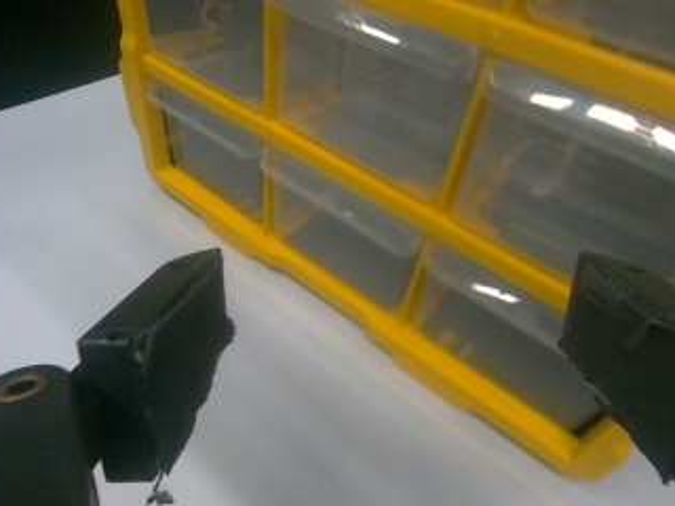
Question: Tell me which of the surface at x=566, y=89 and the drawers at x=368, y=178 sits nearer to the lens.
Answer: the surface at x=566, y=89

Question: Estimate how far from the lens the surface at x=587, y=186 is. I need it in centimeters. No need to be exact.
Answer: around 18 cm

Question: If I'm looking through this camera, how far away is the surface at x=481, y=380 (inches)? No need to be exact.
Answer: around 11 in

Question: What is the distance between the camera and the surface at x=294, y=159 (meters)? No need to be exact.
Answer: around 0.28 m

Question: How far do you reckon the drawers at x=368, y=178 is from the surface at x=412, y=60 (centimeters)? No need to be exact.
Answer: around 7 cm

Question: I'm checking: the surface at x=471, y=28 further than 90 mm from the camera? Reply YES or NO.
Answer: YES

